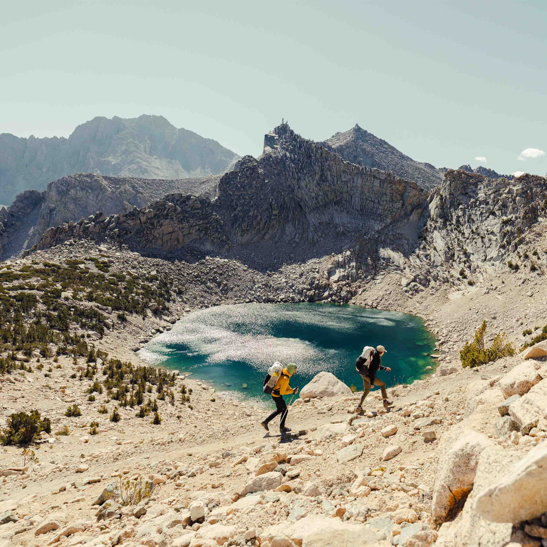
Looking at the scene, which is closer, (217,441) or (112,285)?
(217,441)

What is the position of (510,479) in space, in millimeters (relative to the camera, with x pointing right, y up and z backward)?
(2228, -1935, -3125)

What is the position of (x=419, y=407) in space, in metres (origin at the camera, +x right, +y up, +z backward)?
(4.13, -3.80, -9.42)

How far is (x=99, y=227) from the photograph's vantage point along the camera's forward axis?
66.0m

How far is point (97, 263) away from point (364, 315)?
1744 inches

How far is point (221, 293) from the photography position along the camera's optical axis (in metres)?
64.0

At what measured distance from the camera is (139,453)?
1243cm

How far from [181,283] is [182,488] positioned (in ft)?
182

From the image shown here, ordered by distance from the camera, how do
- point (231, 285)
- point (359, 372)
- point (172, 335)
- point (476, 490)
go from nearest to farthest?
1. point (476, 490)
2. point (359, 372)
3. point (172, 335)
4. point (231, 285)

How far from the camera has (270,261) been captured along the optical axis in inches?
3034

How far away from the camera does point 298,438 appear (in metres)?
10.5

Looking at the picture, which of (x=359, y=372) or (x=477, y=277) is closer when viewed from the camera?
(x=359, y=372)

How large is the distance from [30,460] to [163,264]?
55050mm

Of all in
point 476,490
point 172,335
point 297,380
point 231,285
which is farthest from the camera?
point 231,285

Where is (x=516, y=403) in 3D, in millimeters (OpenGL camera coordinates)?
(3709, -1979, -5082)

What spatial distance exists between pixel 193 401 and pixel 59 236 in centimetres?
5801

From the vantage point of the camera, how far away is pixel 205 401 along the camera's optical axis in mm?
23156

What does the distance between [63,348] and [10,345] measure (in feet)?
11.9

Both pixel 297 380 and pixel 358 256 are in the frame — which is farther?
pixel 358 256

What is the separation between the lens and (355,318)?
52.3 metres

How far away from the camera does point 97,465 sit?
1143cm

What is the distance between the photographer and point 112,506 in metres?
7.23

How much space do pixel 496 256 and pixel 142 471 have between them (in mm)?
57675
